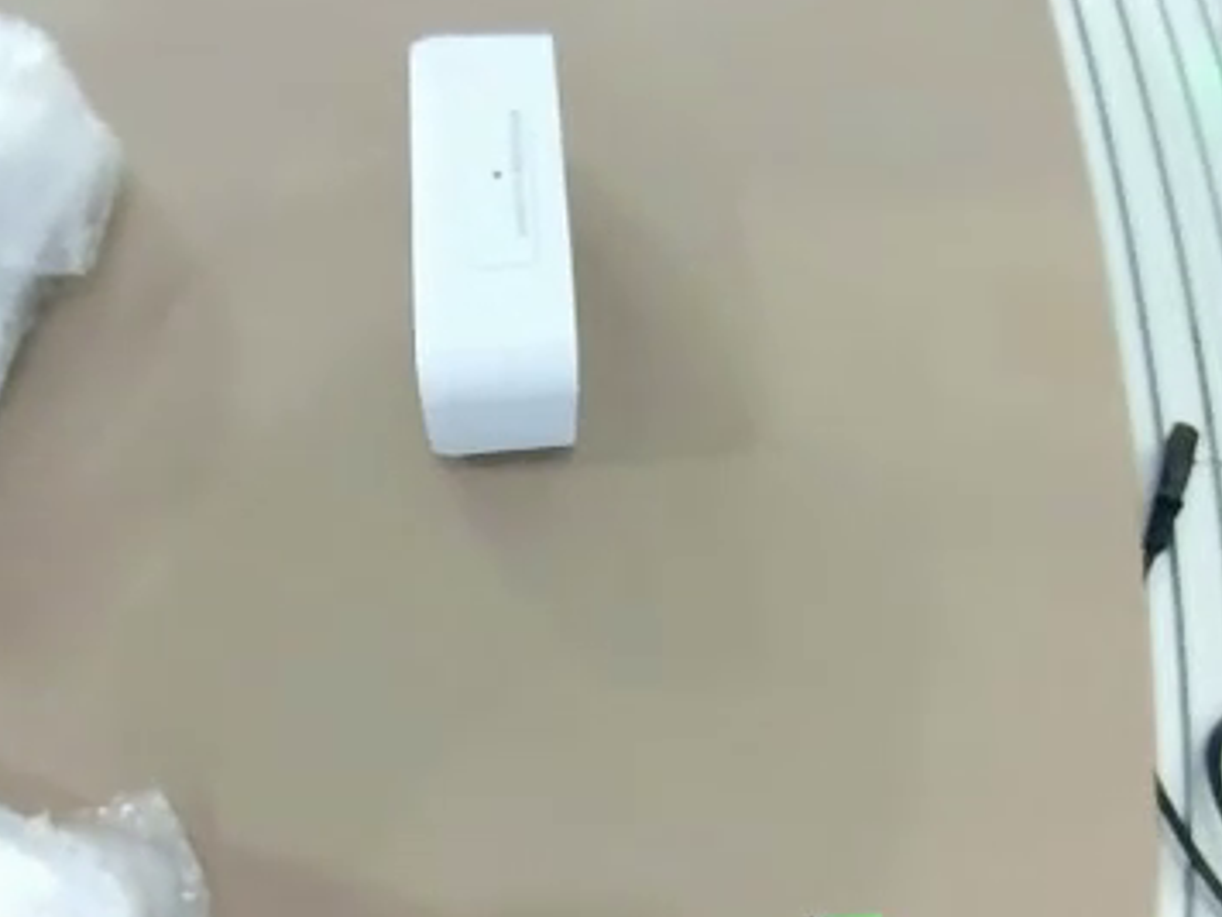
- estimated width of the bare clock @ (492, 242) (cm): 5
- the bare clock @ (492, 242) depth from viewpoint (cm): 36
